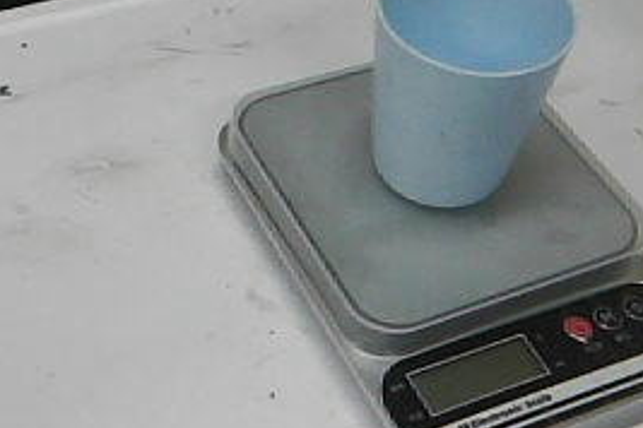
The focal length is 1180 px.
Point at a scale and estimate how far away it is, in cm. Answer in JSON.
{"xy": [509, 328], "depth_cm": 47.0}
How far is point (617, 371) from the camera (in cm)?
46.4
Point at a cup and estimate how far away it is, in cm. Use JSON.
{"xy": [475, 32], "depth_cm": 47.6}
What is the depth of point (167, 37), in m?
0.607
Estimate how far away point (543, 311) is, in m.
0.478
